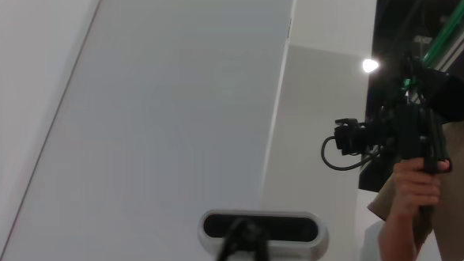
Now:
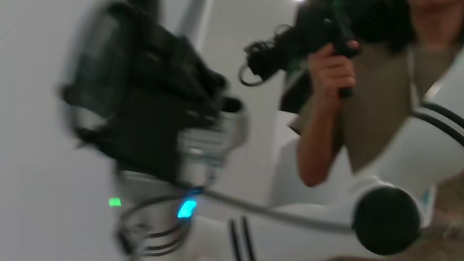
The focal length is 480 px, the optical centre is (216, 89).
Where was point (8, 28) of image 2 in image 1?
[107, 121]
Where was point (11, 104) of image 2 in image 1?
[108, 190]
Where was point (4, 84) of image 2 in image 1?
[103, 172]
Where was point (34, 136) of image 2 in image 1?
[128, 221]
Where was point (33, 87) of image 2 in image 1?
[128, 175]
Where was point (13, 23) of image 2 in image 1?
[112, 117]
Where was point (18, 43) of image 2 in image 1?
[116, 135]
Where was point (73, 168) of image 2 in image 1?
[163, 253]
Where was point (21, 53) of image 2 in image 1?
[118, 144]
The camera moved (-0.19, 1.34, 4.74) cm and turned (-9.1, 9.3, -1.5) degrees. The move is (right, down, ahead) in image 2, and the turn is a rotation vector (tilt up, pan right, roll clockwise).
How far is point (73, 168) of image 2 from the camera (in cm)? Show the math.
In image 1: (163, 253)
Lens distortion: small
With the camera's turn undone = (163, 253) rotated by (9.1, -9.3, 1.5) degrees = (82, 173)
Shift in x = 82 - 73 = 9 px, too small to triangulate
Depth: about 68.7 cm
